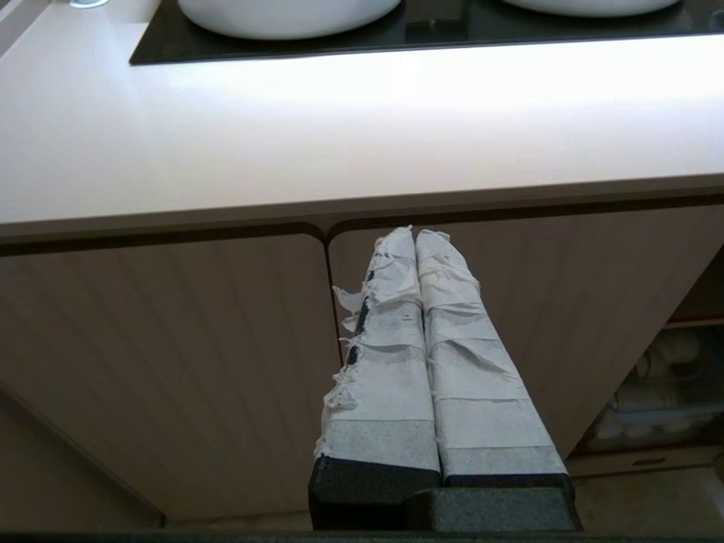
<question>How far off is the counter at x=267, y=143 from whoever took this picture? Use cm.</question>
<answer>49.9 centimeters</answer>
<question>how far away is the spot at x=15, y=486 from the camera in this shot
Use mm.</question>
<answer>738 millimeters</answer>
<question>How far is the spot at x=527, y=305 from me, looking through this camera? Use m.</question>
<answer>0.574 meters</answer>
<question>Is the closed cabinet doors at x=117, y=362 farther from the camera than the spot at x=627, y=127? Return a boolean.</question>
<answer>true</answer>
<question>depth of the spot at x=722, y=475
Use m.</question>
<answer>1.136 meters</answer>
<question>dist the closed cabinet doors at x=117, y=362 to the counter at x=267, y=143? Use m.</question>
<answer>0.330 meters</answer>
